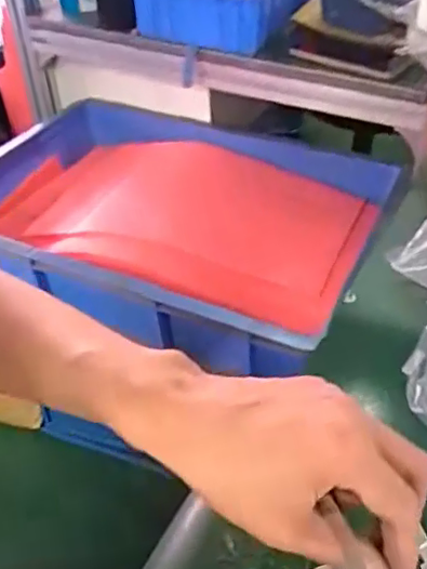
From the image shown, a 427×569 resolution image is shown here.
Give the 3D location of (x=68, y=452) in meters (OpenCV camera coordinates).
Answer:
(-0.289, 0.341, 1.289)

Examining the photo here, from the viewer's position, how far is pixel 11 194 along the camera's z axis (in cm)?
99.1

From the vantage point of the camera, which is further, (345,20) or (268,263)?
(345,20)

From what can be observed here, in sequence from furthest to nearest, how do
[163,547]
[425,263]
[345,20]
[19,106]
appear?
[19,106], [345,20], [425,263], [163,547]

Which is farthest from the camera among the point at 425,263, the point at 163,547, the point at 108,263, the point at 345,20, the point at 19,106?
the point at 19,106

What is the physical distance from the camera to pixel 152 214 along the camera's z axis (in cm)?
90.7

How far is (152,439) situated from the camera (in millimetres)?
289

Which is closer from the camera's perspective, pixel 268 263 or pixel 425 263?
pixel 425 263

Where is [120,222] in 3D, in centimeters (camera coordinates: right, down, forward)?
(-13.0, -8.8, 90.5)

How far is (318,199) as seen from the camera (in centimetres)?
90.3

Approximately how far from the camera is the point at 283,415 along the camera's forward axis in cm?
28.0

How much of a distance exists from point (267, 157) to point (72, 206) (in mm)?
322

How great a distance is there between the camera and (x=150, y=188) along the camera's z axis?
3.207 feet

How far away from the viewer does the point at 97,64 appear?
1046 millimetres

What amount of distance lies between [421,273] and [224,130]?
0.617m

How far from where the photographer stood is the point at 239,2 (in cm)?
85.0

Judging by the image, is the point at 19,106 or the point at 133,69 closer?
the point at 133,69

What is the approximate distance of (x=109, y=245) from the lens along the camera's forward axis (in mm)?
840

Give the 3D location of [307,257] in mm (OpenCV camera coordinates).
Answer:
(128, -35, 826)

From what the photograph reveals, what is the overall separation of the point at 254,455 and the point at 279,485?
20 millimetres

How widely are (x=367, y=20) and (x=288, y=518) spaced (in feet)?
2.800

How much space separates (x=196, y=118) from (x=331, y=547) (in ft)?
2.845

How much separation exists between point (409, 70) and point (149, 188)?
16.49 inches
